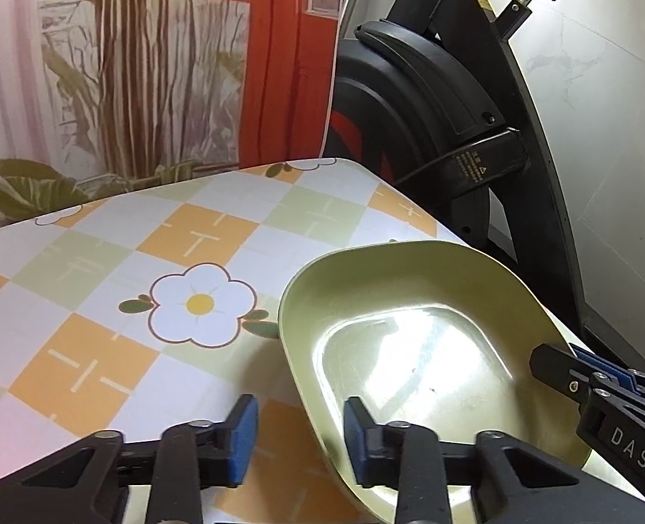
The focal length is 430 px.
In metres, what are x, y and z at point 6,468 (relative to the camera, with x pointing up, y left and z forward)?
(-0.085, 0.135, 0.130)

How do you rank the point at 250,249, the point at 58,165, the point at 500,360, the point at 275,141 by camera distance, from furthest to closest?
the point at 275,141 → the point at 58,165 → the point at 250,249 → the point at 500,360

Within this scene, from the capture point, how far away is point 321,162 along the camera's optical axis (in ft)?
1.142

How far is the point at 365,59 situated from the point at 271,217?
356mm

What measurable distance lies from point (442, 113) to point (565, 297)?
0.834 feet

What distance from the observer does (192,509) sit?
0.193 ft

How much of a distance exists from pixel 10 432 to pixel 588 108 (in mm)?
794

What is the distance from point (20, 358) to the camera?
169mm

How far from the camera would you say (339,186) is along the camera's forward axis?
1.058 feet

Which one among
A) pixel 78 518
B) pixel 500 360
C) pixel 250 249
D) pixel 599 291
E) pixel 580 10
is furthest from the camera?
pixel 599 291

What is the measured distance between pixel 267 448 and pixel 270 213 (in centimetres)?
16.0

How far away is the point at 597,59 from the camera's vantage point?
52.9 cm

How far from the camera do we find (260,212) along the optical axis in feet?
0.926

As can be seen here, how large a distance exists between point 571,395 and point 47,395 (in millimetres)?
243

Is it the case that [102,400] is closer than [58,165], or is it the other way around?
[102,400]

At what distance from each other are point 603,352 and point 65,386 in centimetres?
51.8

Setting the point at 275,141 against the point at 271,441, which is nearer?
the point at 271,441

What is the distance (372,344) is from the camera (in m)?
0.195

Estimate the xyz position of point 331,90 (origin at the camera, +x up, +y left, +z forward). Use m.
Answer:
(0.196, -0.012, 0.462)

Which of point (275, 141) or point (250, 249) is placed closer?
point (250, 249)

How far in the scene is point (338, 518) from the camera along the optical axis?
149mm

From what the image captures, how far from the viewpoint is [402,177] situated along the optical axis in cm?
54.0

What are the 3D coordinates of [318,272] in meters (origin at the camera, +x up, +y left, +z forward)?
(-0.005, 0.002, 0.193)
